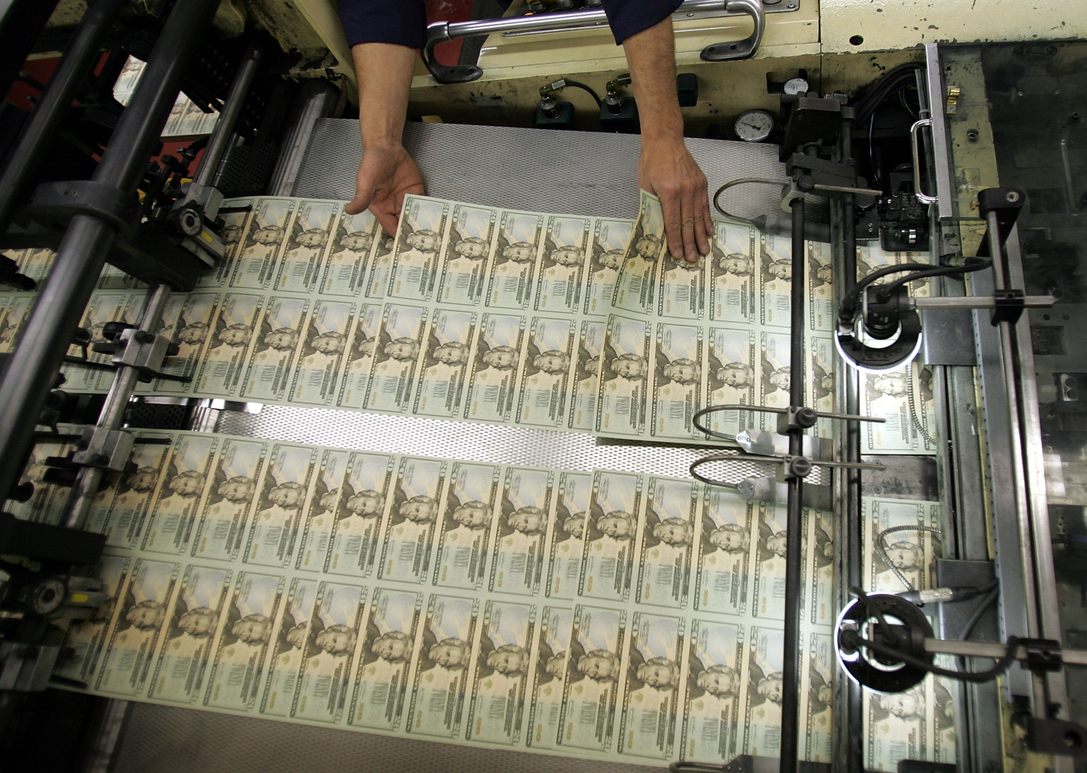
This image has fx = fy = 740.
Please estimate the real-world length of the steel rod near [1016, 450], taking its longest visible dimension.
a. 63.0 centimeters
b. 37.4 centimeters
a.
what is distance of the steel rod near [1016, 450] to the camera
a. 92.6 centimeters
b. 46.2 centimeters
a.
